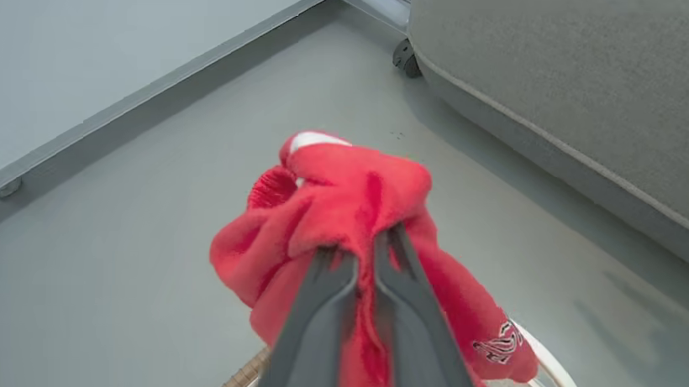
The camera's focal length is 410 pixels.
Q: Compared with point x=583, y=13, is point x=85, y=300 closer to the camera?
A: No
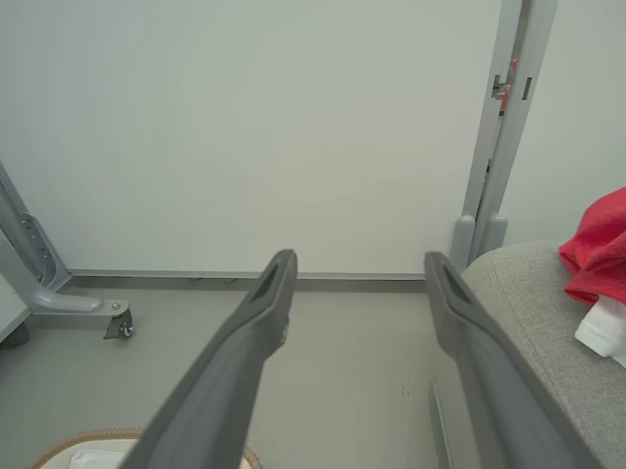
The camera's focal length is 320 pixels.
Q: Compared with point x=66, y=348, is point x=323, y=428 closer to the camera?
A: Yes
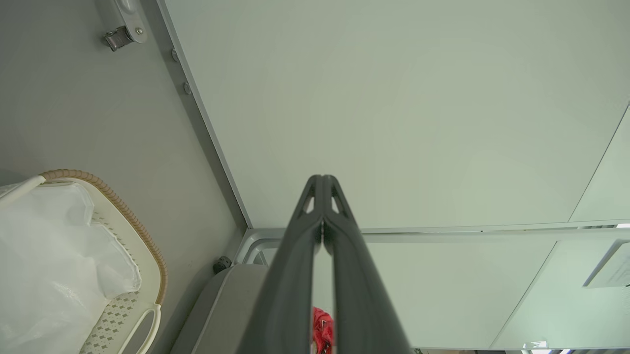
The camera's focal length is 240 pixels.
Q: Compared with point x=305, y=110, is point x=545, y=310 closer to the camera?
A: No
